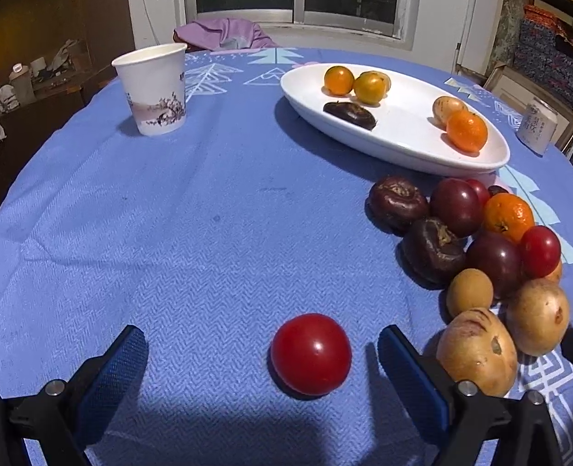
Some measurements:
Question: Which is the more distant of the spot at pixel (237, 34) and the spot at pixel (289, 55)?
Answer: The spot at pixel (237, 34)

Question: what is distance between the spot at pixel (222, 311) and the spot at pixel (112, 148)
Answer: About 0.204 m

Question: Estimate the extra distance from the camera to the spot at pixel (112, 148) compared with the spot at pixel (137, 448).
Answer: About 0.146 m

